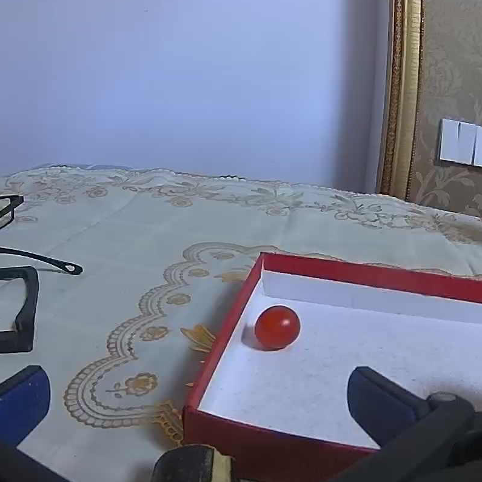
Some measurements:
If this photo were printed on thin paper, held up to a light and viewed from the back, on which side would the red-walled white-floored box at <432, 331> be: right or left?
Left.
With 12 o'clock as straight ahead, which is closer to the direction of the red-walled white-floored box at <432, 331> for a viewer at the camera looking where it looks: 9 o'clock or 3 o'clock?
3 o'clock.
